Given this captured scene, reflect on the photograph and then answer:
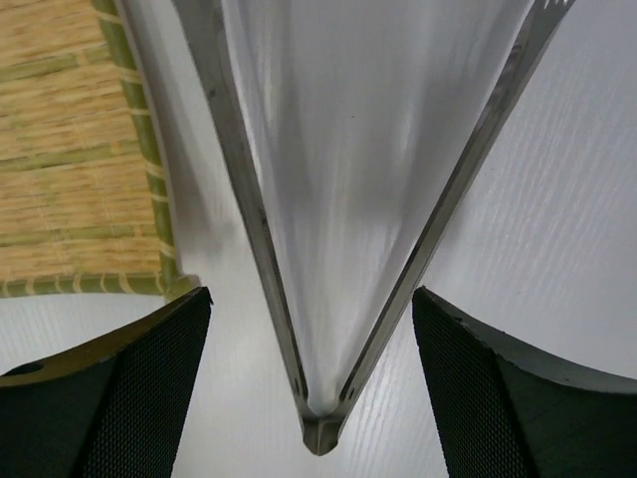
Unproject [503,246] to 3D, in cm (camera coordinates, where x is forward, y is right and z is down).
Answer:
(16.6, 7.9, 0.2)

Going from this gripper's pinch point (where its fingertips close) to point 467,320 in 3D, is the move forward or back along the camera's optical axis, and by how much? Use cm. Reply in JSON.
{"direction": "back", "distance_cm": 3.6}

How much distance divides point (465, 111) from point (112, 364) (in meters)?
0.137

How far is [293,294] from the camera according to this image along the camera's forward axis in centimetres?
18.9

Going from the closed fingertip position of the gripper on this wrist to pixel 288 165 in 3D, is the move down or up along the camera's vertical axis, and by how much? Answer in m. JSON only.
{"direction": "up", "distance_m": 0.051}

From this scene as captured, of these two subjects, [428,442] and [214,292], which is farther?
[428,442]

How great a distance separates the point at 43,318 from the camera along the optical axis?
0.709ft

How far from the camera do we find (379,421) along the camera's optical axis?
22.5 cm

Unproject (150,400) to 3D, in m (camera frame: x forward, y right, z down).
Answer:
(0.099, -0.043, 0.040)

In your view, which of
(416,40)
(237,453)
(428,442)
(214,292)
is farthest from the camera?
(237,453)

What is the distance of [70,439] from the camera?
67mm

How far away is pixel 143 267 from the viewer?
17.1cm

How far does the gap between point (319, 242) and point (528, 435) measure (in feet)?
0.380

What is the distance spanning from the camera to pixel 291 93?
0.147 meters

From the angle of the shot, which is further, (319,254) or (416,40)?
(319,254)

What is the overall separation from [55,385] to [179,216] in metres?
0.119

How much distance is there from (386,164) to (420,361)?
0.107 m

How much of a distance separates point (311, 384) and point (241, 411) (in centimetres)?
5.1

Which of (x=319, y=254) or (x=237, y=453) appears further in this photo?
(x=237, y=453)

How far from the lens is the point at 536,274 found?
17.0 cm

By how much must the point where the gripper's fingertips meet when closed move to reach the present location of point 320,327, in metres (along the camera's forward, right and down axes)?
(0.048, 0.005, 0.023)

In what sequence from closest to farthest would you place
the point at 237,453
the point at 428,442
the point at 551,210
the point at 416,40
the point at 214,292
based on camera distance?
the point at 416,40, the point at 551,210, the point at 214,292, the point at 428,442, the point at 237,453

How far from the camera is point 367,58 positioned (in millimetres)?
138

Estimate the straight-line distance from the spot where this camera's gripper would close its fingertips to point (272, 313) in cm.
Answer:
5.4

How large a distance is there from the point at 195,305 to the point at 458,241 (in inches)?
4.33

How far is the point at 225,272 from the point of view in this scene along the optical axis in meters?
0.188

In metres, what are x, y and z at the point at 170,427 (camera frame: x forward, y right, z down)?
(0.112, -0.043, 0.054)
